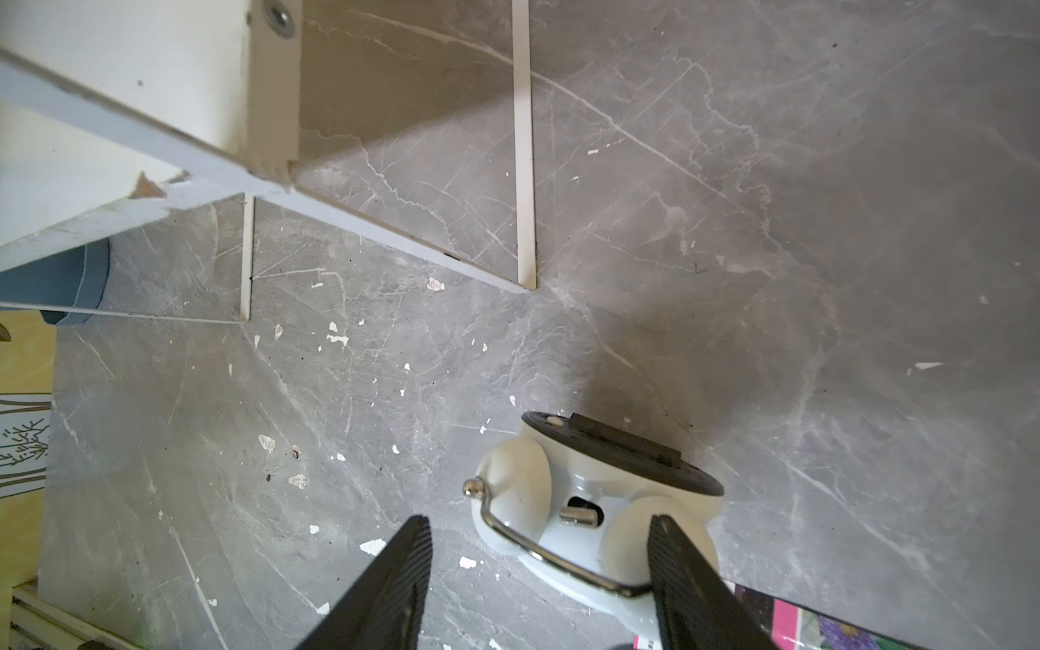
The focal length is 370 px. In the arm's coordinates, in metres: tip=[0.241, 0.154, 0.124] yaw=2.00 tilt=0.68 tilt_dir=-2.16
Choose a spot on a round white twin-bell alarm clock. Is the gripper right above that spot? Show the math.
Round white twin-bell alarm clock: pixel (590, 478)
Spot straight below the gripper: (553, 514)
Gap right in the picture ≈ 0.010 m
Gap up in the picture ≈ 0.010 m
Picture right, in the arm's axes = (cos(yaw), sin(yaw)) = (cos(2.00), sin(2.00)) = (-0.416, 0.909)
Picture up, in the arm's axes = (-sin(yaw), cos(yaw)) = (-0.909, -0.416)
Move = gap right · picture right + gap up · picture up = 0.010 · (-0.416, 0.909) + 0.010 · (-0.909, -0.416) = (-0.013, 0.005) m
Goal = tip + move = (0.241, 0.154) + (-0.013, 0.005) = (0.228, 0.159) m
Length of the move = √((-0.013)² + 0.005²) = 0.014 m
Lined up (within 0.02 m)? 0.014 < 0.02, so yes
